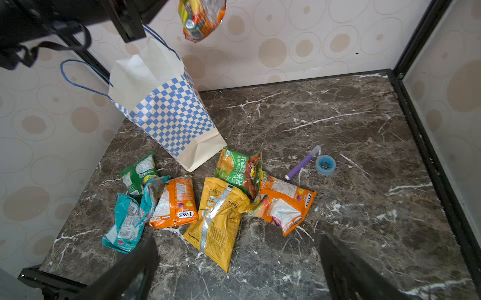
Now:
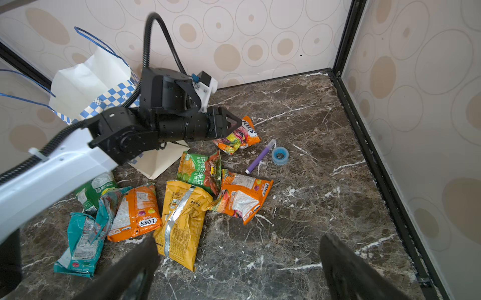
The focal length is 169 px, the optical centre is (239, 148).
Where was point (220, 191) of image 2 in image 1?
[258, 194]
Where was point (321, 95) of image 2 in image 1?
[378, 100]
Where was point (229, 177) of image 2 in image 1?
[269, 181]
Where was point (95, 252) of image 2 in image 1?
[137, 234]
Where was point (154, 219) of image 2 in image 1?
[191, 212]
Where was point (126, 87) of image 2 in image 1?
[179, 82]
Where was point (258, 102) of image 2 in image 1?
[302, 103]
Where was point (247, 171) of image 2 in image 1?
[287, 177]
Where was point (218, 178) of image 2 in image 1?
[256, 181]
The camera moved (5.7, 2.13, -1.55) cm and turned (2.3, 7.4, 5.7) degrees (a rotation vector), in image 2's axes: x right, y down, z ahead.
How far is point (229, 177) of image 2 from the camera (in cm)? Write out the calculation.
Same point in image 1: (269, 181)
Lens distortion: small
Corrected for the turn = (269, 181) rotated by (-2.3, -7.4, -5.7) degrees = (250, 185)
Parallax in x = 250 - 229 = 21 px
Pixels from centre = 250 - 239 = 11 px
Depth = (focal length · move right - pixels from centre · move ahead) / parallax = (169 · 5.7 - 11 · (-1.55)) / 21 = (963.3 - (-17.05)) / 21 = 980.35 / 21 = 46.7 cm
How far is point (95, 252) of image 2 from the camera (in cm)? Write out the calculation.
Same point in image 1: (137, 234)
Lens distortion: small, but non-square pixels can throw off triangulation
Depth ≈ 45.3 cm
